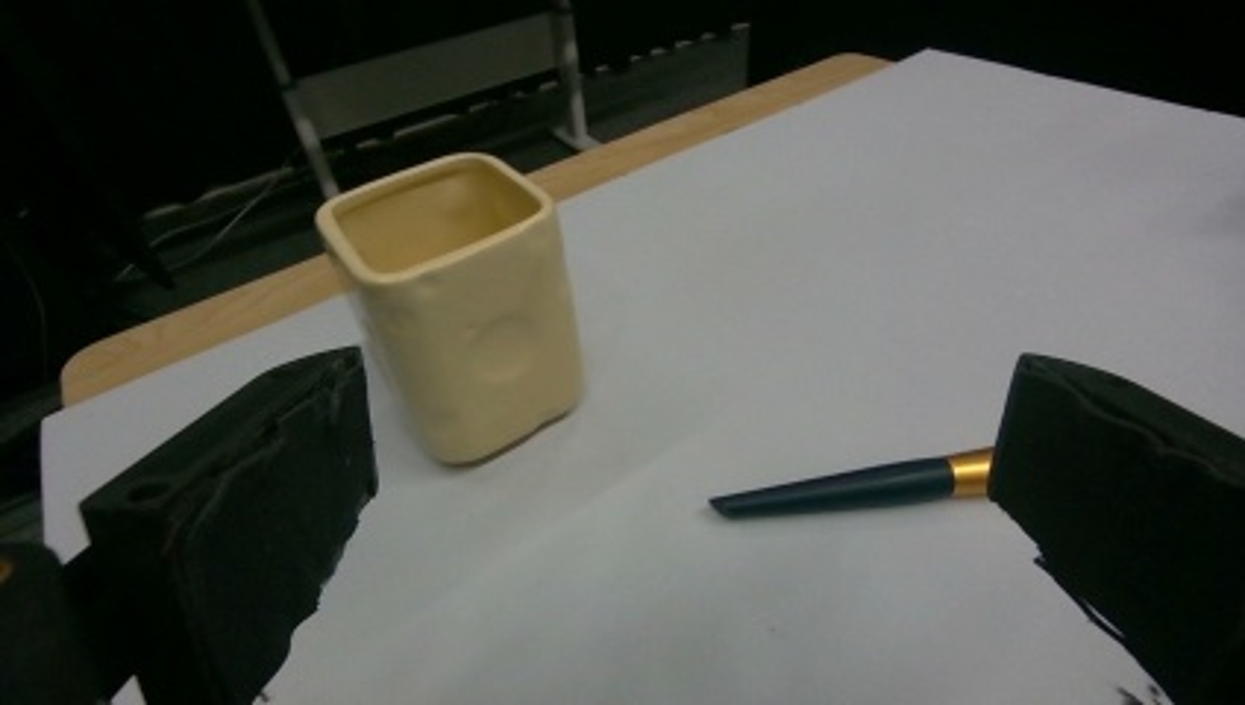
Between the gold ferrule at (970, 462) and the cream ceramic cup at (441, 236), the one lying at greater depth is the cream ceramic cup.
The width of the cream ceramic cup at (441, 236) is 8.0 cm.
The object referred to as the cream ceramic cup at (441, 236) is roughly 12.9 cm long.
